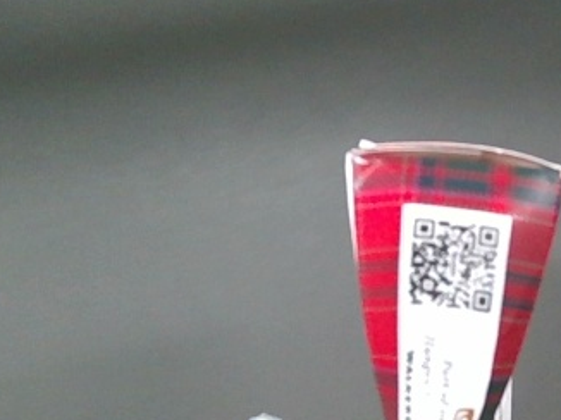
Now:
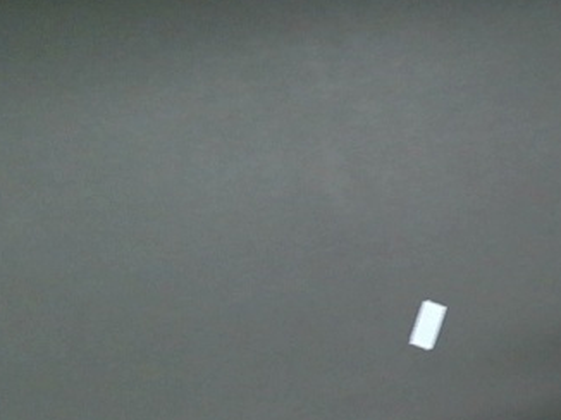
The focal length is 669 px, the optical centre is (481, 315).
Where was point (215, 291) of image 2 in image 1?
[45, 409]
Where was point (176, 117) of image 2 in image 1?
[0, 244]
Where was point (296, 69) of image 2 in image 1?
[116, 199]
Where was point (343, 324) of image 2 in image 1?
out of view
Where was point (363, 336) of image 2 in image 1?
out of view
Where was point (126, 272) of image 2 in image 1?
out of view
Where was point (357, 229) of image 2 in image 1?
[180, 351]
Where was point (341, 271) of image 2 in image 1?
[167, 390]
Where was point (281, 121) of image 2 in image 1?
[103, 248]
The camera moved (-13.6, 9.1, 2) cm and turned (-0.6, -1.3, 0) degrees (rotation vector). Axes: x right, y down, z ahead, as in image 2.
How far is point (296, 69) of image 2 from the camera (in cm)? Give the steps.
Same point in image 1: (116, 199)
Lens distortion: small
Corrected for the turn = (116, 199) rotated by (0.6, 1.3, 0) degrees = (135, 193)
Parallax in x = 135 - 296 = -161 px
Pixels from centre = 135 - 481 = -346 px
Depth = (focal length × move right - pixels from centre × move ahead) / parallax = (669 × (-13.6) - (-346) × 2) / (-161) = (-9098.4 - (-692)) / (-161) = -8406.4 / (-161) = 52.2 cm
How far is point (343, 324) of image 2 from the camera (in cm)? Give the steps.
Same point in image 1: out of view, so can't triangulate
Depth ≈ 54.5 cm
